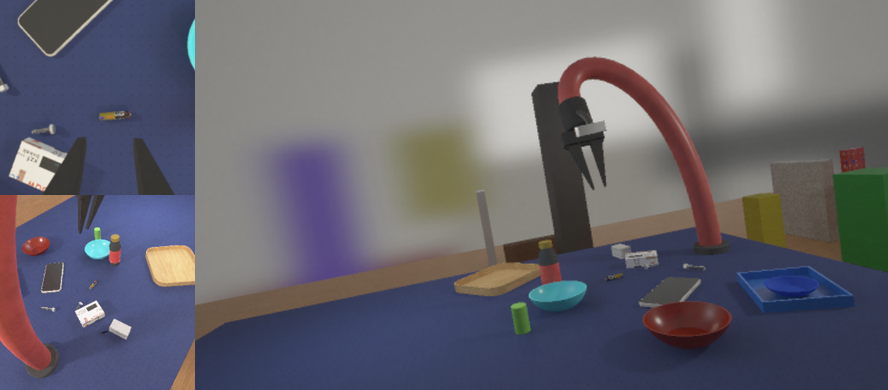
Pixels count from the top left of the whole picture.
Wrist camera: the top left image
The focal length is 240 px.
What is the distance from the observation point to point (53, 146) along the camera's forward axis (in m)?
0.360

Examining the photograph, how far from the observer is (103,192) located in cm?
35.5

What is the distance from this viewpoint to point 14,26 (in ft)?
1.175

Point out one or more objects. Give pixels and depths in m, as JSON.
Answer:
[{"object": "box", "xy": [36, 163], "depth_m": 0.338}, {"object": "battery", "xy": [114, 115], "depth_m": 0.337}, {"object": "bolt", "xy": [50, 129], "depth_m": 0.345}, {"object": "phone", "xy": [68, 7], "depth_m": 0.340}]

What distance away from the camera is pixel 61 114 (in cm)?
35.6

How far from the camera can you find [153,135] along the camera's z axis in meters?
0.343

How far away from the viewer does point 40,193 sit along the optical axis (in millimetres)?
366
